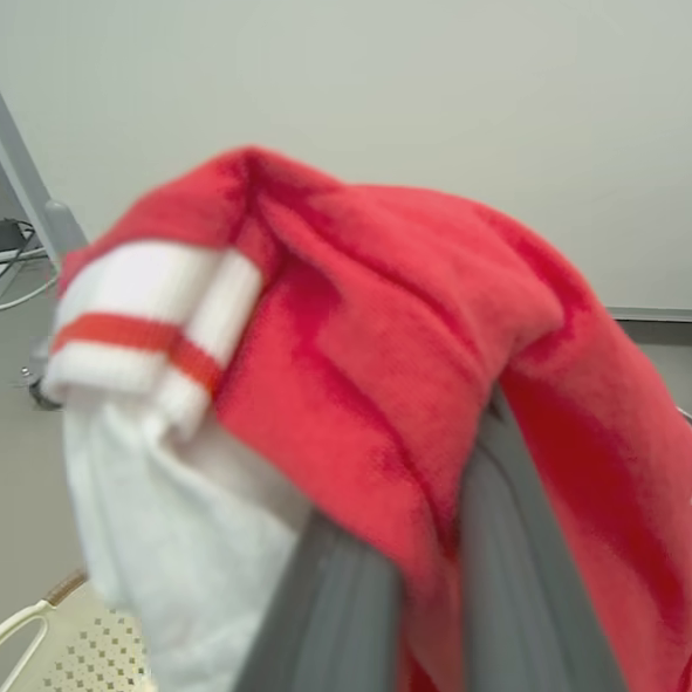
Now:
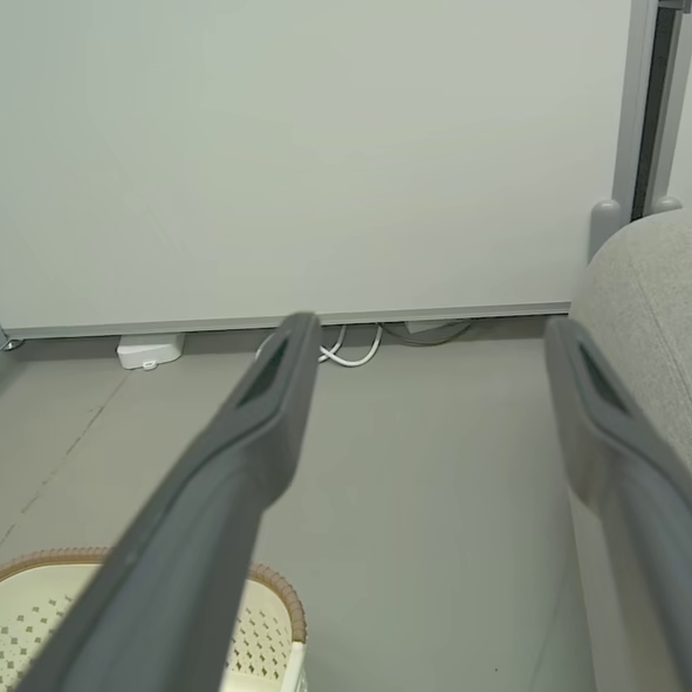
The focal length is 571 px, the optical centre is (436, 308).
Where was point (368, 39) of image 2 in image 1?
[500, 4]
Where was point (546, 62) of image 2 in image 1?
out of view
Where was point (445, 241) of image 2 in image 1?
[564, 234]
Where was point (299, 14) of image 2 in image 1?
out of view
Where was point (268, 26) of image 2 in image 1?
out of view
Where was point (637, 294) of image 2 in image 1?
out of view
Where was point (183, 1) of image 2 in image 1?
out of view
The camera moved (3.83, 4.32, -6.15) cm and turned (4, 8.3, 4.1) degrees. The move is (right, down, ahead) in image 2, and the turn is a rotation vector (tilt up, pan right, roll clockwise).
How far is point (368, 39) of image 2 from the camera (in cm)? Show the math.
In image 1: (500, 4)
Lens distortion: small
Without the rotation = (500, 4) rotated by (-4, -8.3, -4.1) degrees = (397, 54)
Disparity in x = 397 − 368 = 29 px
Pixels from centre = 397 − 436 = -39 px
Depth = (focal length × move right − pixels from centre × move ahead) ÷ disparity = (571 × 3.83 − (-39) × (-6.15)) ÷ 29 = (2186.93 − 239.85) ÷ 29 = 1947.08 ÷ 29 = 67.1 cm
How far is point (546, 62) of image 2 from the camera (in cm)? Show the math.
In image 1: out of view, so can't triangulate
Depth ≈ 67.2 cm
